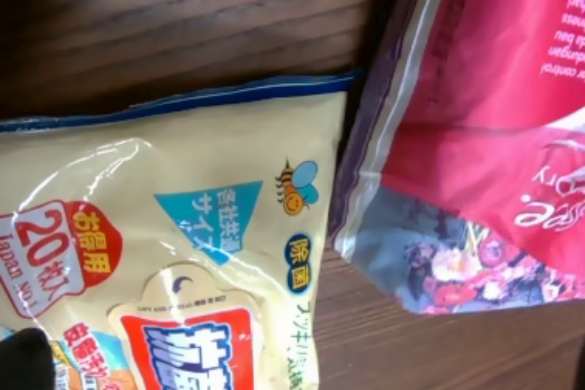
Operator: In image terms, is the yellow bag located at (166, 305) left of the end effector? Reply YES or NO.
Robot: YES
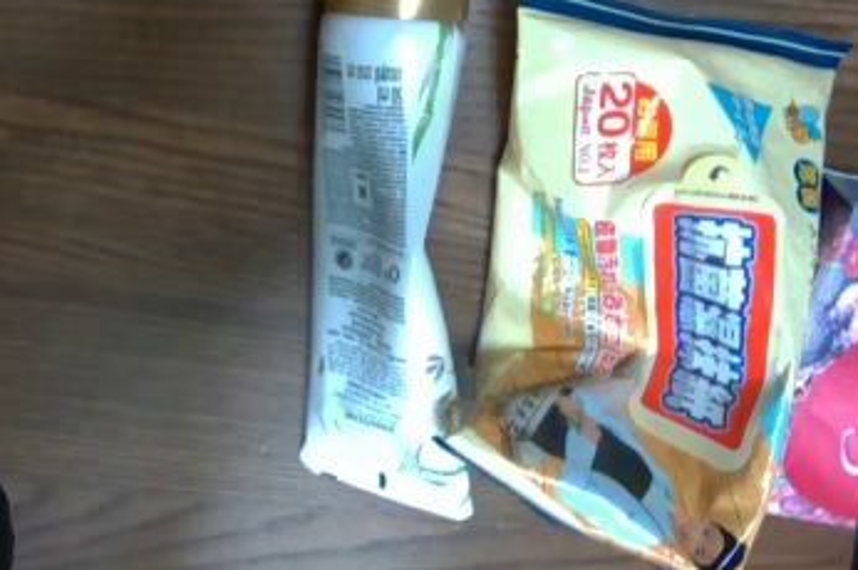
Operator: In image terms, is the yellow packet left of the end effector? Reply YES or NO.
Robot: NO
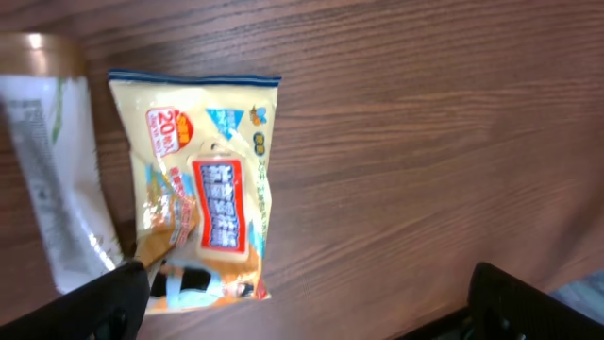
Operator: In image terms, is the yellow snack packet located at (201, 189) left of the end effector? Reply YES or NO.
Robot: YES
